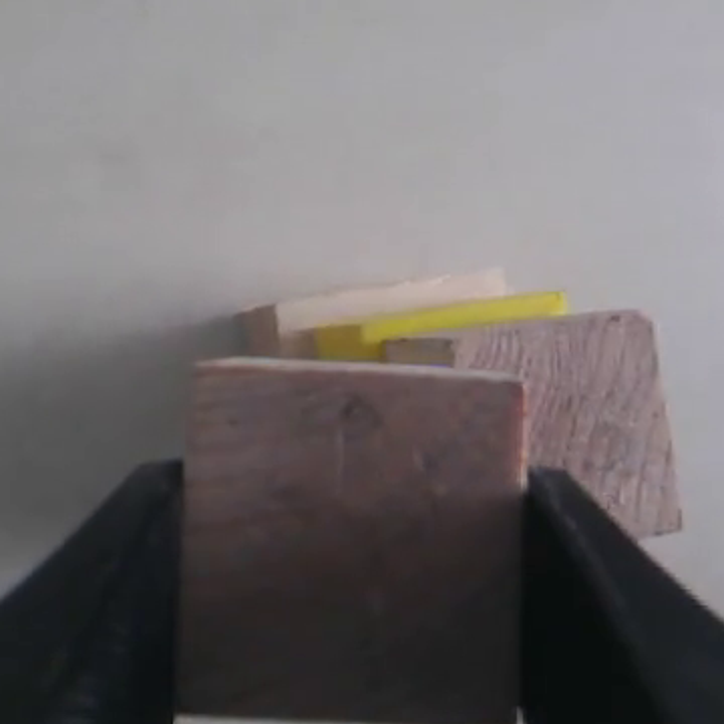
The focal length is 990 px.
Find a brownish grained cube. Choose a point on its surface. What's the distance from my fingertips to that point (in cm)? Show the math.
Where the fingertips would meet: pixel (364, 538), depth ~ 12.0 cm
Brownish grained cube: pixel (356, 489), depth ~ 10.8 cm
Ahead = object depth - fingertip depth = 10.8 - 12.0 = -1.2 cm
Right of the fingertips ~ -0.1 cm
Down from the fingertips ~ -0.8 cm
Straight-line distance = sqrt(ahead**2 + right**2 + down**2) = sqrt((-1.2)**2 + (-0.1)**2 + (-0.8)**2) = 1.4 cm
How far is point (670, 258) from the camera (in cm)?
42.7
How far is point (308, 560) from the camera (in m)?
0.09
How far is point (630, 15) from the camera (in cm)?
43.0
